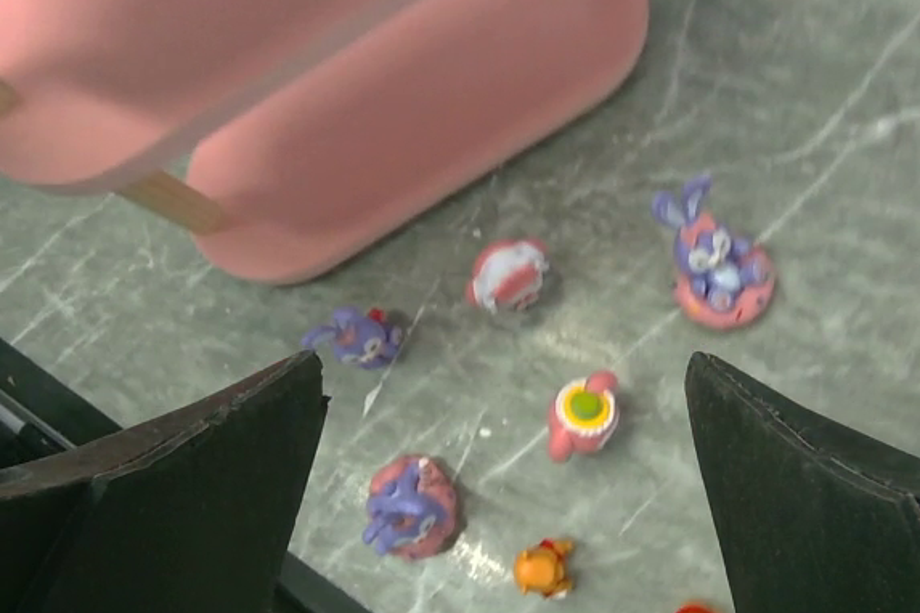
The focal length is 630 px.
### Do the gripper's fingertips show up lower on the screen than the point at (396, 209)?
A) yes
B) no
A)

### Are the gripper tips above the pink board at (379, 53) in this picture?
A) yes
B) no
B)

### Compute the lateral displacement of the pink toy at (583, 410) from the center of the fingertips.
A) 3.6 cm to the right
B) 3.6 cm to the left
A)

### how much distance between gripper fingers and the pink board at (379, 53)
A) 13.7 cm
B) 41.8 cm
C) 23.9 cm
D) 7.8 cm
B)

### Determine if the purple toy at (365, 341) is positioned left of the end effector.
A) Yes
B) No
A)

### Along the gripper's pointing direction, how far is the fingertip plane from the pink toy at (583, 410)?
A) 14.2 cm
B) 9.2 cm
B)

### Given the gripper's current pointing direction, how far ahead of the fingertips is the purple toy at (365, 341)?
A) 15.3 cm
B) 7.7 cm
A)

